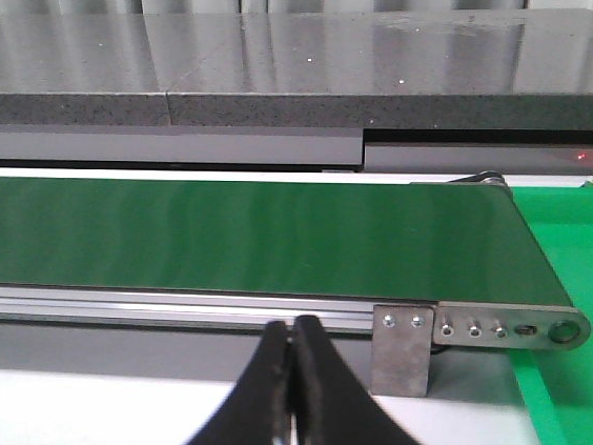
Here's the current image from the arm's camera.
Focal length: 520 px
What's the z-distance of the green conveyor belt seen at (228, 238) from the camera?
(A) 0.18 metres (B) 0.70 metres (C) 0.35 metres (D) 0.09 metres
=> (C) 0.35 metres
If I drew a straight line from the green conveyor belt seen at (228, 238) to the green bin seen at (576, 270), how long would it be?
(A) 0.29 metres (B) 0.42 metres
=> (A) 0.29 metres
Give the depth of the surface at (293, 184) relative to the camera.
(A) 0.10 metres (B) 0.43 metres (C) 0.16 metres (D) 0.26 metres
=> (B) 0.43 metres
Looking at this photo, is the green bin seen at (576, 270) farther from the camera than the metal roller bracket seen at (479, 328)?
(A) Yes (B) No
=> (A) Yes
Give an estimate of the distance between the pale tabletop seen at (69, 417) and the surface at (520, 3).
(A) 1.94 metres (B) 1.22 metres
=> (B) 1.22 metres
